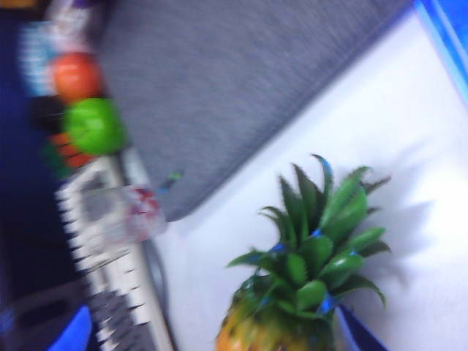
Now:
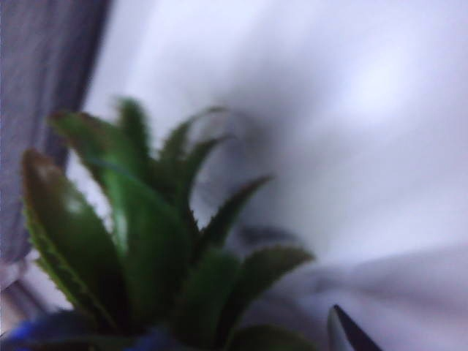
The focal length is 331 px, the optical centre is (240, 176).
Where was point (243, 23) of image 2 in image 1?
[354, 133]
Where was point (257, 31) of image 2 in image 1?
[359, 137]
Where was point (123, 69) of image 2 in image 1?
[292, 135]
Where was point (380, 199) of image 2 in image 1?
[394, 214]
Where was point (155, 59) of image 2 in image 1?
[310, 135]
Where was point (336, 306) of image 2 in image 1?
on the gripper
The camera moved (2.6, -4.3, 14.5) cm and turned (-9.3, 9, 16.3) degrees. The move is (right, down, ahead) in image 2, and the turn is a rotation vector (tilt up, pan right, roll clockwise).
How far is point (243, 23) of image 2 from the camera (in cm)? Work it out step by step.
In image 1: (354, 133)
Lens distortion: small
Without the rotation = (354, 133) rotated by (9.3, -9, -16.3) degrees = (278, 56)
Parallax in x = 278 - 243 = 35 px
Pixels from centre = 278 - 240 = 38 px
Depth = (focal length * move right - pixels from centre * move ahead) / parallax = (331 * 2.6 - 38 * 14.5) / 35 = (860.6 - 551) / 35 = 309.6 / 35 = 8.8 cm
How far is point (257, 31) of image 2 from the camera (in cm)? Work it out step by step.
In image 1: (359, 137)
Lens distortion: small
Without the rotation = (359, 137) rotated by (9.3, -9, -16.3) degrees = (284, 59)
Parallax in y = 59 - 31 = 28 px
Pixels from centre = 59 - 176 = -117 px
Depth = (focal length * move down - pixels from centre * move ahead) / parallax = (331 * (-4.3) - (-117) * 14.5) / 28 = (-1423.3 - (-1696.5)) / 28 = 273.2 / 28 = 9.8 cm
